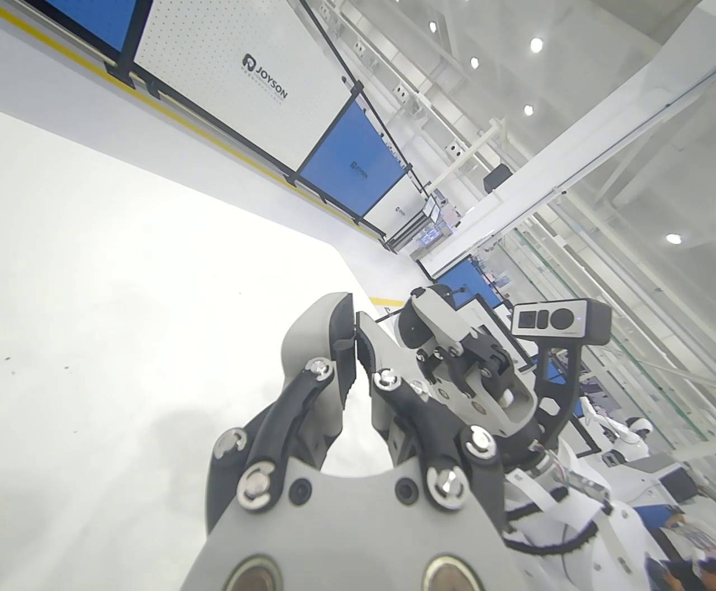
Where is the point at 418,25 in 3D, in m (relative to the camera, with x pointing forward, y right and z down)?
(4.235, 1.140, -4.971)

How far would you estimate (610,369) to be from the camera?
405.1 cm

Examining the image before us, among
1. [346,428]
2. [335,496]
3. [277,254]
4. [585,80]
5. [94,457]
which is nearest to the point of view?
[335,496]

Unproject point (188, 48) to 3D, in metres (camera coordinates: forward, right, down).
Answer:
(1.359, -0.914, -1.477)

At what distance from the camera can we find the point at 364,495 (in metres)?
0.061

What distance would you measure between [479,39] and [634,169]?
2.811 meters

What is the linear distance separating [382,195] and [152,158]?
2317mm

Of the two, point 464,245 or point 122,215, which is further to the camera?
point 464,245

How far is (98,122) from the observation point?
1.152 meters

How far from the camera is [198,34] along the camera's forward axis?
1.327 metres

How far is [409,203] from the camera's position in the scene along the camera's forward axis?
11.085ft

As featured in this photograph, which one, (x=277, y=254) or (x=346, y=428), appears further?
(x=277, y=254)

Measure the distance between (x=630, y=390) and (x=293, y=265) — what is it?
582.7cm

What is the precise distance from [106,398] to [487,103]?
5912 millimetres

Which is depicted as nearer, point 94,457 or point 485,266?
point 94,457

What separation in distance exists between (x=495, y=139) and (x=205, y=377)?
5.451 m

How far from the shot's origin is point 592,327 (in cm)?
19.6

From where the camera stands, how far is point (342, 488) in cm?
6.2

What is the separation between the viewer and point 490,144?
4.107 metres

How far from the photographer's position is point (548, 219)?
4.287 meters

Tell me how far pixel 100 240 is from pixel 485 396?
394 mm

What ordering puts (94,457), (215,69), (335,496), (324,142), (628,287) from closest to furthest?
(335,496) → (94,457) → (215,69) → (324,142) → (628,287)

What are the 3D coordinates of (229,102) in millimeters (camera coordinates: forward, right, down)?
(1650, -817, -1392)
